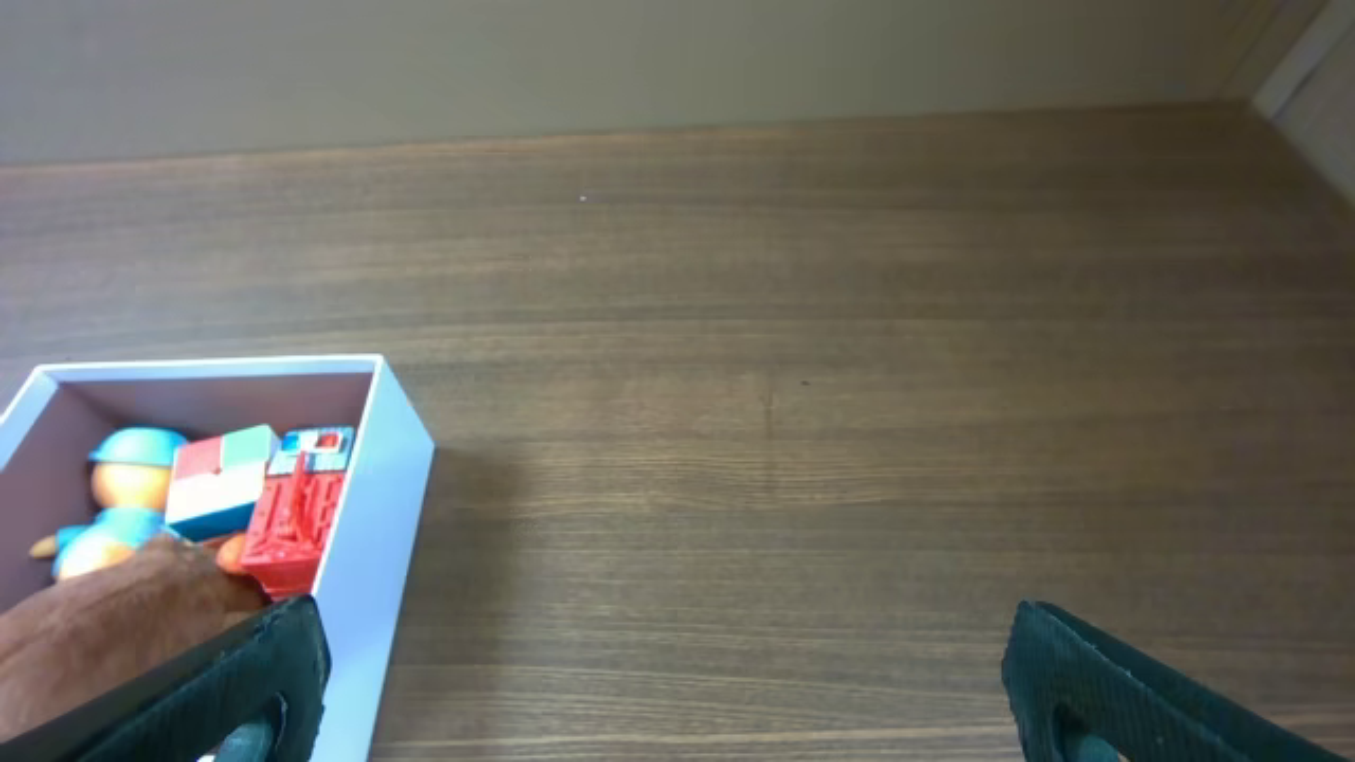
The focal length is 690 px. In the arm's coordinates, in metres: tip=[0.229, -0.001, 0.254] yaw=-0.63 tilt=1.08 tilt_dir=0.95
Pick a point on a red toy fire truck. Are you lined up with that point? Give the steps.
Red toy fire truck: at (308, 466)
Spot straight below the gripper: below the picture
Offset right in the picture ≈ -0.190 m
Offset up in the picture ≈ 0.144 m
Picture right, in the arm's axes = (cos(yaw), sin(yaw)) = (cos(-0.63), sin(-0.63)) = (0.808, -0.589)
Picture up, in the arm's axes = (-sin(yaw), cos(yaw)) = (0.589, 0.808)
Move = offset right * picture right + offset up * picture up = -0.190 * (0.808, -0.589) + 0.144 * (0.589, 0.808) = (-0.069, 0.228) m
Target = tip + move = (0.229, -0.001) + (-0.069, 0.228) = (0.160, 0.227) m
Distance to move = sqrt((-0.069)^2 + 0.228^2) = 0.238 m
Lined up (within 0.02 m)? 0.238 >= 0.02, so no
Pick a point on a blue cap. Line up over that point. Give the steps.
Blue cap: at (138, 445)
Spot straight below the gripper: below the picture
Offset right in the picture ≈ -0.305 m
Offset up in the picture ≈ 0.169 m
Picture right, in the arm's axes = (cos(yaw), sin(yaw)) = (cos(-0.63), sin(-0.63)) = (0.808, -0.589)
Picture up, in the arm's axes = (-sin(yaw), cos(yaw)) = (0.589, 0.808)
Move = offset right * picture right + offset up * picture up = -0.305 * (0.808, -0.589) + 0.169 * (0.589, 0.808) = (-0.147, 0.316) m
Target = tip + move = (0.229, -0.001) + (-0.147, 0.316) = (0.082, 0.315) m
Distance to move = sqrt((-0.147)^2 + 0.316^2) = 0.349 m
Lined up before moving (within 0.02 m)? 0.349 >= 0.02, so no
